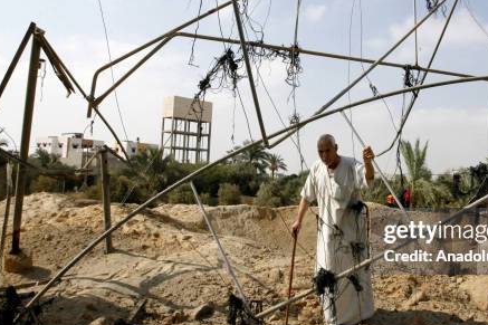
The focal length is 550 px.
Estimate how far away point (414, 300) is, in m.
5.461
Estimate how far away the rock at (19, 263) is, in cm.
651.6
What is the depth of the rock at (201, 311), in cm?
518.8
